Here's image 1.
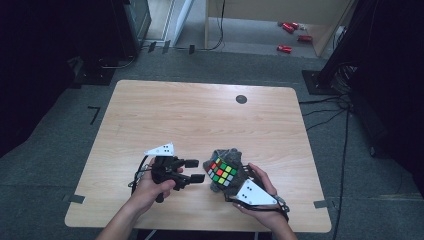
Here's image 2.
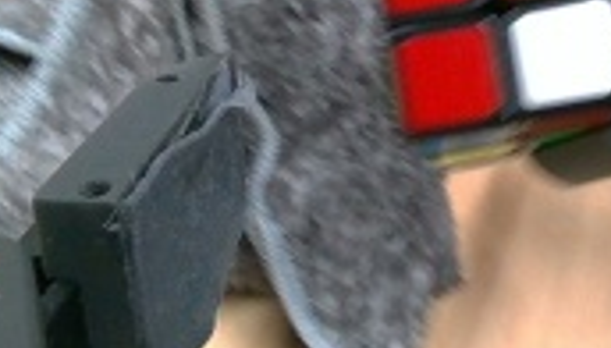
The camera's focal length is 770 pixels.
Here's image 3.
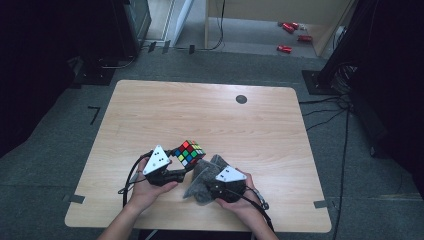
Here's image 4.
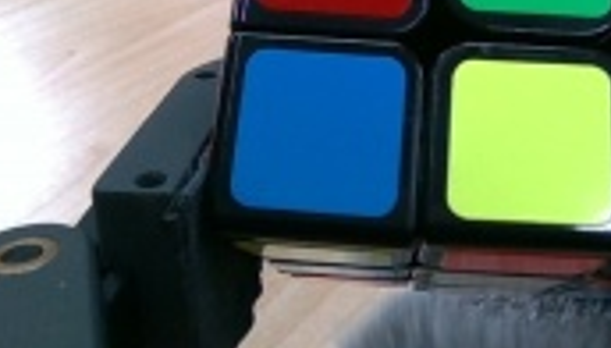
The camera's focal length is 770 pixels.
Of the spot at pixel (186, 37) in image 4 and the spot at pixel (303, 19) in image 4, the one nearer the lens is the spot at pixel (303, 19) in image 4.
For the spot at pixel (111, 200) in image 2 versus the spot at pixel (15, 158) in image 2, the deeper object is the spot at pixel (15, 158) in image 2.
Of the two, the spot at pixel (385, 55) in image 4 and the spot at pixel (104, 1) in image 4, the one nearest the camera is the spot at pixel (385, 55) in image 4.
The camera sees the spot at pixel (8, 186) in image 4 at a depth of 271 millimeters.
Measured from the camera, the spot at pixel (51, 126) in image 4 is 293 millimeters away.
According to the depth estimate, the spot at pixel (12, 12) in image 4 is 355 millimeters from the camera.
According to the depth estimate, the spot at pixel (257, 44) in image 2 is 200 millimeters from the camera.
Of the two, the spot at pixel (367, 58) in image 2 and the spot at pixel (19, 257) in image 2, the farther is the spot at pixel (367, 58) in image 2.
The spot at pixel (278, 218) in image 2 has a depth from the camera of 200 millimeters.
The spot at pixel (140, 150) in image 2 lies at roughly 80 millimeters from the camera.
